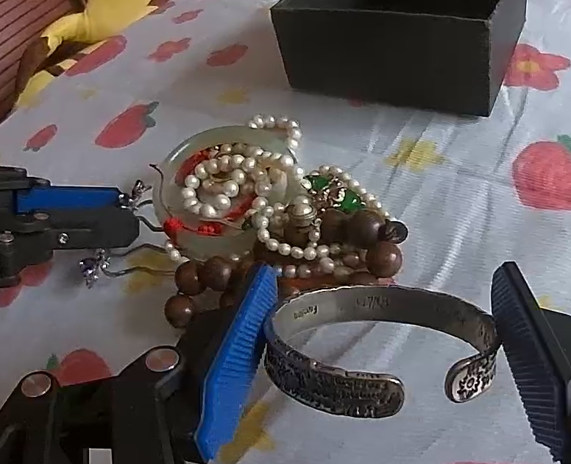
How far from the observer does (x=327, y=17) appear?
21.5 cm

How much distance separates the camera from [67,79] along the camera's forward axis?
1.352 ft

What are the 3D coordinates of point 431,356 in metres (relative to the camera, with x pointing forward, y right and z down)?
(0.146, 0.048, 0.044)

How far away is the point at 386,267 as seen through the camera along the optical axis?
16.0 cm

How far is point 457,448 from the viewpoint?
0.404 feet

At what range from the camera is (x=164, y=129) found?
288mm

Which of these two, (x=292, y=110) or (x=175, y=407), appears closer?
(x=175, y=407)

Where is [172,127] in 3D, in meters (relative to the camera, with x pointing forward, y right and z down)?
(0.287, -0.076, -0.065)

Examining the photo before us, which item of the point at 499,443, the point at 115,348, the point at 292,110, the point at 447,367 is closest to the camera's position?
the point at 499,443

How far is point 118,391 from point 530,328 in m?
0.08

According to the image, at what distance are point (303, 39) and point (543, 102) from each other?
0.14m

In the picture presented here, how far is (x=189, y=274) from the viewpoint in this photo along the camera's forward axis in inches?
6.83

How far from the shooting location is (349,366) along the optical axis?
0.503ft

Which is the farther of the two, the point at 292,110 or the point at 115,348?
the point at 292,110

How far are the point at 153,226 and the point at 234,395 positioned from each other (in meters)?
0.15

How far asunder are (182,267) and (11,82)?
858 millimetres

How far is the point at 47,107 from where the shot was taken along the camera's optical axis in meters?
0.38

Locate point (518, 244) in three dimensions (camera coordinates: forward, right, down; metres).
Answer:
(0.162, 0.090, 0.007)

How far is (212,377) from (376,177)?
0.486 feet

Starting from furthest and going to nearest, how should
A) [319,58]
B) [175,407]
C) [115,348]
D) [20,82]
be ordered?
[20,82]
[319,58]
[115,348]
[175,407]

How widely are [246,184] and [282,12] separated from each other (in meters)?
0.10

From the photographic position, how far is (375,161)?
8.48 inches

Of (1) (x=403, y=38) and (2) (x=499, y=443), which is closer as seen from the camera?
(2) (x=499, y=443)
